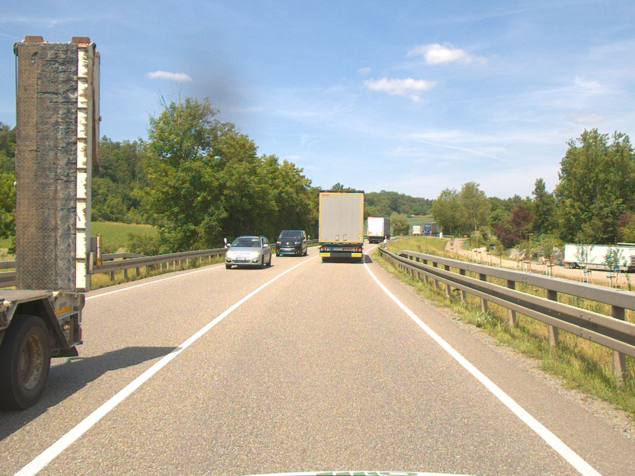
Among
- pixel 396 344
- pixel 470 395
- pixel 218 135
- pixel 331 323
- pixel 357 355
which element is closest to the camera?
pixel 470 395

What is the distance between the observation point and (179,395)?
618 cm

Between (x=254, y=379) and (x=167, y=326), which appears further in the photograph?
(x=167, y=326)

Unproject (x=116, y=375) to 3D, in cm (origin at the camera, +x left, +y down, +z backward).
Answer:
(221, 145, -713)

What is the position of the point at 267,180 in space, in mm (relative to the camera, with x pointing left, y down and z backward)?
(4956, -5437, -63576)

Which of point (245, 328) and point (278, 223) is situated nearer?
point (245, 328)

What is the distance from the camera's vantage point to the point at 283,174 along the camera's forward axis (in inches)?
2819

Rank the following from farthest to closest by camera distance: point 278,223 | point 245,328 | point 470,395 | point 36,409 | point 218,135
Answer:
point 278,223 → point 218,135 → point 245,328 → point 470,395 → point 36,409

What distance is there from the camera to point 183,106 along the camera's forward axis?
55.5 metres

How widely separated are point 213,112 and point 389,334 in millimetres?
46768

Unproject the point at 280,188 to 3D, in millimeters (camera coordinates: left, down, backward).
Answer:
(4093, -5235, -70852)

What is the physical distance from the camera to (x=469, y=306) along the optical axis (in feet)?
44.2

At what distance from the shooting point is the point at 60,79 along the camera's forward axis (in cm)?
753

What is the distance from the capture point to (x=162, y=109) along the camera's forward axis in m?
54.5

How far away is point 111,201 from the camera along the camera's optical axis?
298 inches

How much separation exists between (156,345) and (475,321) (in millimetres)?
5792

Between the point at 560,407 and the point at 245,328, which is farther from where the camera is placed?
the point at 245,328

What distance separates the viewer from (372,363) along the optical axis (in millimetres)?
7880

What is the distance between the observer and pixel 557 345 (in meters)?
8.53

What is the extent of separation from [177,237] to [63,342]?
46.3 meters

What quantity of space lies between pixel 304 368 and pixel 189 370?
4.32 ft

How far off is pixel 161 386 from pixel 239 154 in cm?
5043

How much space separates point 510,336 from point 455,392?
3632 mm
